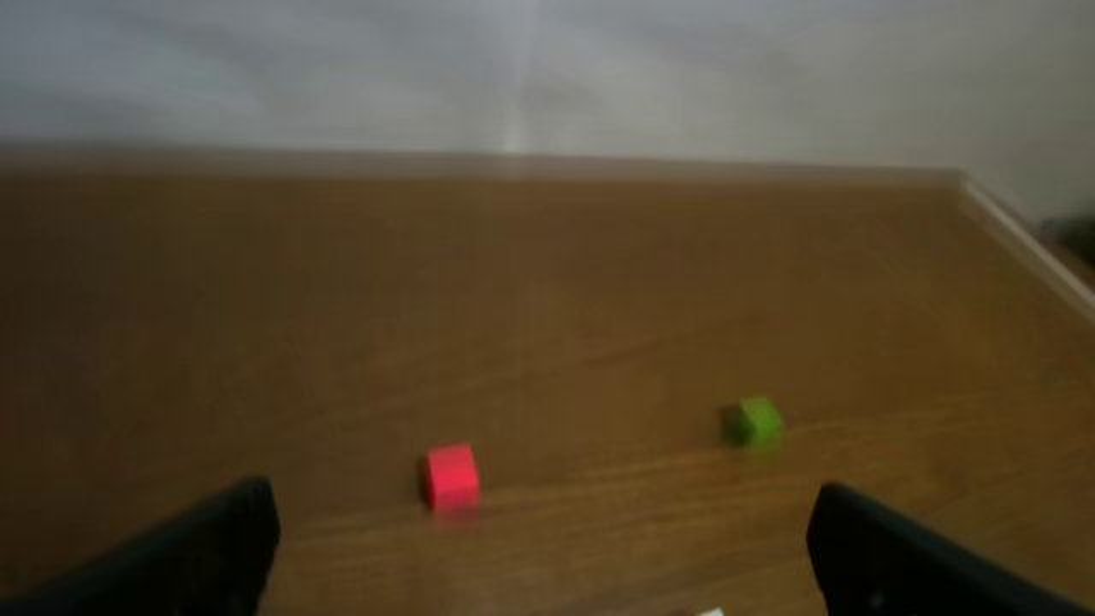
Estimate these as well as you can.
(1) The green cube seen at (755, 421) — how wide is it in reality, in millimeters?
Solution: Around 42 mm across.
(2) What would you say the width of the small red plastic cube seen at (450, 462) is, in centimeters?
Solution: I'd estimate 2.9 cm.
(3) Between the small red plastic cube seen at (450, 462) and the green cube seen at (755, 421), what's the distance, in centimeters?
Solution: I'd say 22.5 cm.
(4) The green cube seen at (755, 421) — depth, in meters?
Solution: It's about 0.406 m away.
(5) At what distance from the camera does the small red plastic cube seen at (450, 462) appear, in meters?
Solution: Around 0.329 m.
